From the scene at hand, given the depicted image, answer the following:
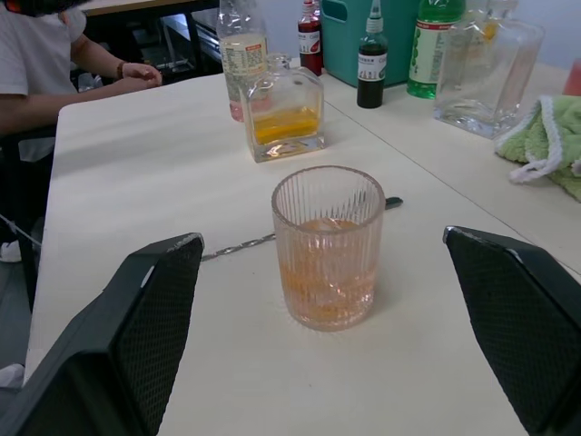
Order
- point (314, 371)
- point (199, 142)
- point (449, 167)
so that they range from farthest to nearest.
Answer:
point (199, 142) → point (449, 167) → point (314, 371)

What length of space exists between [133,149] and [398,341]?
15.69 inches

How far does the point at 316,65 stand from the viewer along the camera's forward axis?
625mm

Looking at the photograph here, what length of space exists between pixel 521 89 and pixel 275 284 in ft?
1.267

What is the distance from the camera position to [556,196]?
34.3 cm

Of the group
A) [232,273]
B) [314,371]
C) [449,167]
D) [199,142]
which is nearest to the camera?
[314,371]

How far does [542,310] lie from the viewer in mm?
64

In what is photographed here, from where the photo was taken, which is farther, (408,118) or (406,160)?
(408,118)

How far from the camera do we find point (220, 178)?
405mm

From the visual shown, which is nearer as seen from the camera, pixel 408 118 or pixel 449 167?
pixel 449 167

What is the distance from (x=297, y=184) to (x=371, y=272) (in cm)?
7.5

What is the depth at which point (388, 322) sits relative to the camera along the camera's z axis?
25.0 cm

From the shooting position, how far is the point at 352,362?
22.9 cm

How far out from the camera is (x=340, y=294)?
0.223 m

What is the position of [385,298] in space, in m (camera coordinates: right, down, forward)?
(0.072, 0.062, 0.266)

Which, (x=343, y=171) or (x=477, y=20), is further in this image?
(x=477, y=20)

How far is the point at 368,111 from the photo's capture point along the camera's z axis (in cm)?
52.0

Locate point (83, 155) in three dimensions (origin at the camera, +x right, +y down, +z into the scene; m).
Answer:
(-0.268, -0.077, 0.462)

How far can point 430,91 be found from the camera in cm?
53.1

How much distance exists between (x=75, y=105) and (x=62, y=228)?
0.361 metres

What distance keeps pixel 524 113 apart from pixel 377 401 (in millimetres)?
428

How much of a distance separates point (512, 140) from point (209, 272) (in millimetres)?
351

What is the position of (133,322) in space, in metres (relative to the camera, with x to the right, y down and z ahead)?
(-0.027, 0.018, 0.061)
